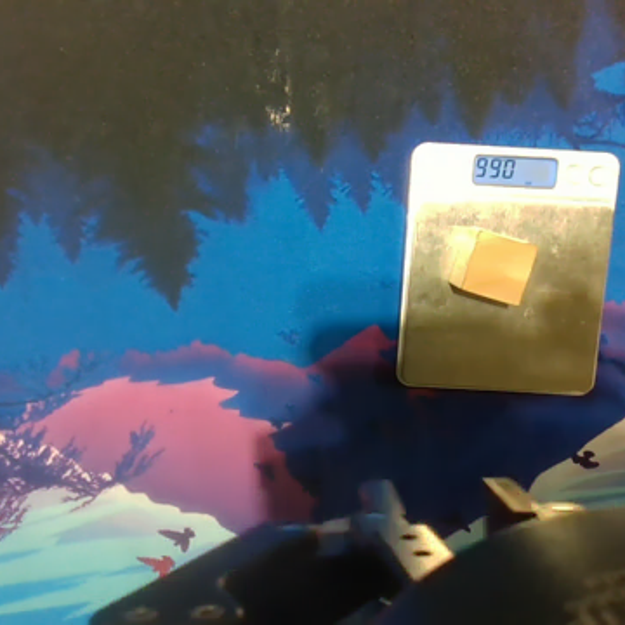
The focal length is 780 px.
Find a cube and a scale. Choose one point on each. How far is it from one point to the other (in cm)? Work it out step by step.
Cube: pixel (492, 268), depth ≈ 37.1 cm
Scale: pixel (504, 356), depth ≈ 41.5 cm
Difference across the image ≈ 4.7 cm
Depth difference = 41.5 - 37.1 = 4.4 cm
Straight-line distance = sqrt(difference across the image^2 + depth difference^2) = sqrt(4.7^2 + 4.4^2) = 6.4 cm
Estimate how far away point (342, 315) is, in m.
0.421
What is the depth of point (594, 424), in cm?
43.2
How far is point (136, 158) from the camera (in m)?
0.407
